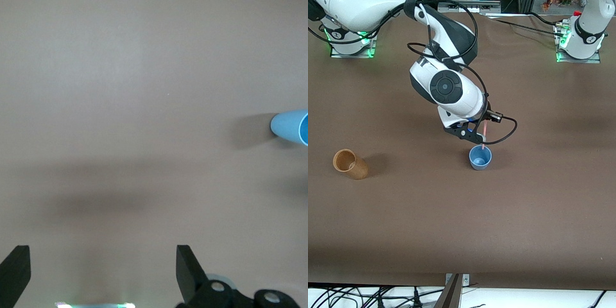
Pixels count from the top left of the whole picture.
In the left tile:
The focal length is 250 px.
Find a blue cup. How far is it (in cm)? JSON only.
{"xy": [300, 126], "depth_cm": 48.8}
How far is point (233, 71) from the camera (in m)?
0.536
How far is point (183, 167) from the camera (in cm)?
57.9
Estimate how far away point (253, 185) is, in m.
0.605
